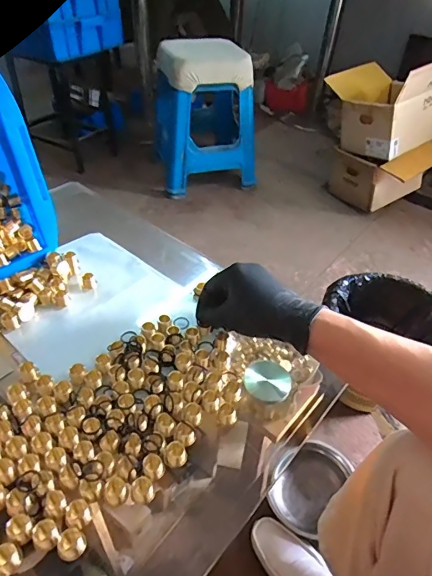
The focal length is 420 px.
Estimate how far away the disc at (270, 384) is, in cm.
47.3
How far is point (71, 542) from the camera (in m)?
0.327
